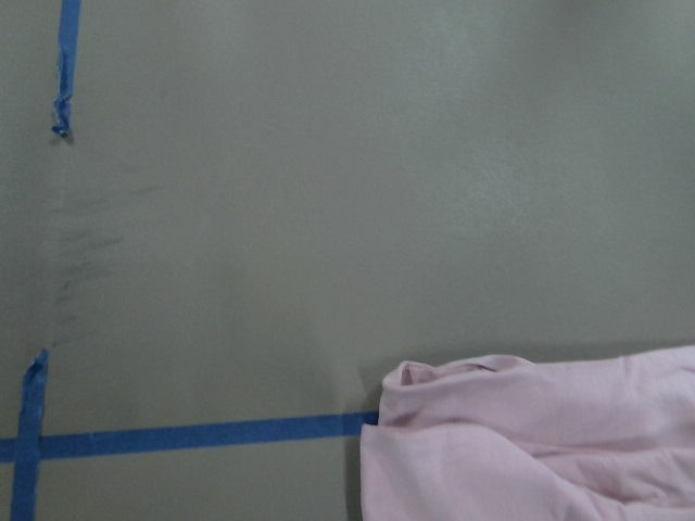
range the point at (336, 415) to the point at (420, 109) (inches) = 6.7
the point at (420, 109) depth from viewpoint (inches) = 11.1
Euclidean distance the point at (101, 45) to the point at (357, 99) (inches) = 5.6
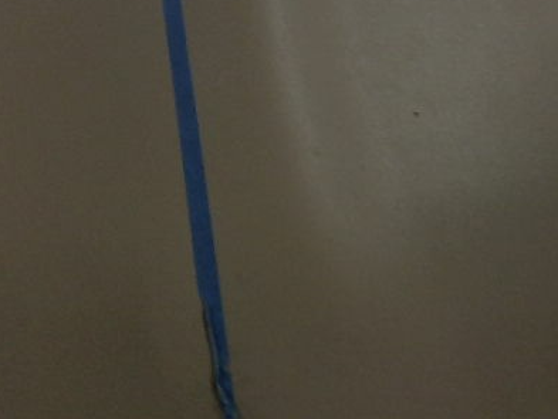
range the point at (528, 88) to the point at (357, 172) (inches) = 4.6
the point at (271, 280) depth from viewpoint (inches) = 12.2
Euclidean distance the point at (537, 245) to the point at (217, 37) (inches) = 7.8
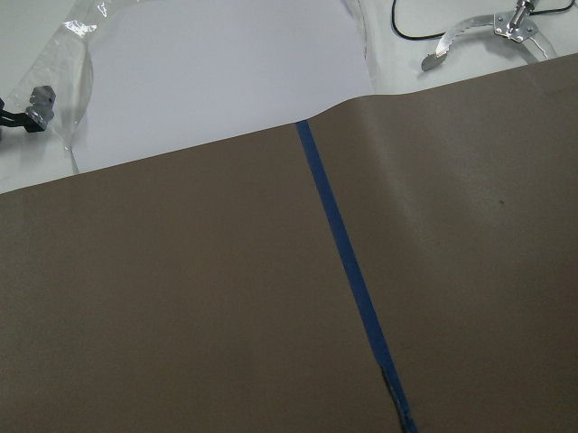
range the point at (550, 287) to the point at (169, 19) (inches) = 20.9
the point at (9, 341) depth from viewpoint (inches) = 11.2
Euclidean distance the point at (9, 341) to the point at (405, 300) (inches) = 10.6
